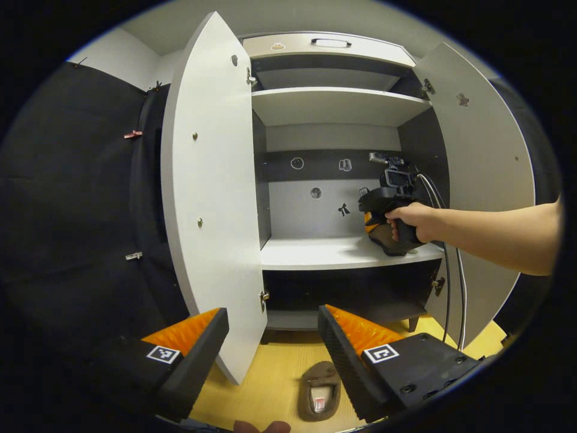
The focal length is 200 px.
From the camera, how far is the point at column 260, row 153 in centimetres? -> 51.3 centimetres
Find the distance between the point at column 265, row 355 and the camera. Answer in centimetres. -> 42.4 centimetres
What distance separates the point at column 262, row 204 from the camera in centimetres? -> 53.4 centimetres
